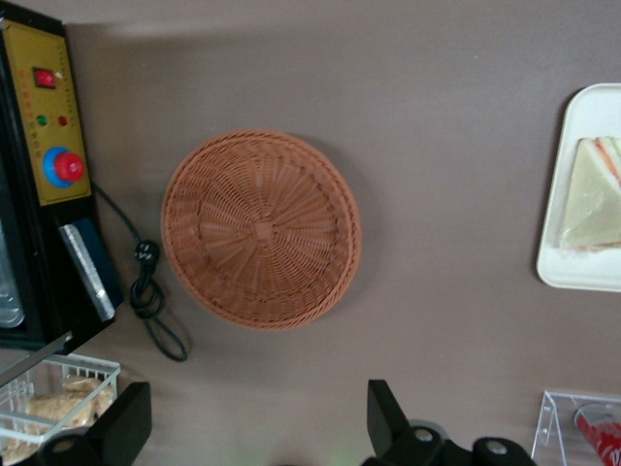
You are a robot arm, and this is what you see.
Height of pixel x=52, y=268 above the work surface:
11.7 cm
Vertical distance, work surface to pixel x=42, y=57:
6.4 cm
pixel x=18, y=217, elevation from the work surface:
13.5 cm
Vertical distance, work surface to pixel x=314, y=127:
0.0 cm
